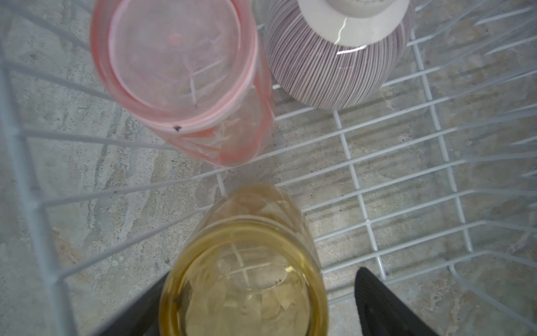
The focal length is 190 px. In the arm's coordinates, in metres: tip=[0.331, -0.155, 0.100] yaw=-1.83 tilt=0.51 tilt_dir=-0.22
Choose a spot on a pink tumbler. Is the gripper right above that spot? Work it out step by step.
Pink tumbler: pixel (179, 60)
Going straight down, the gripper lands at: (264, 232)
Gap right in the image ≈ -0.031 m
Gap up in the image ≈ 0.090 m
Image right, in the arm's axes = (cos(yaw), sin(yaw)) = (cos(-1.83), sin(-1.83)) = (-0.256, -0.967)
Image up, in the arm's axes = (-sin(yaw), cos(yaw)) = (0.967, -0.256)
Move = gap right × image right + gap up × image up = -0.031 × (-0.256, -0.967) + 0.090 × (0.967, -0.256) = (0.095, 0.007) m
Goal = tip + move = (0.331, -0.155) + (0.095, 0.007) = (0.426, -0.148) m
Distance to move = √(0.095² + 0.007²) = 0.095 m
Lined up (within 0.02 m)? 0.095 ≥ 0.02, so no
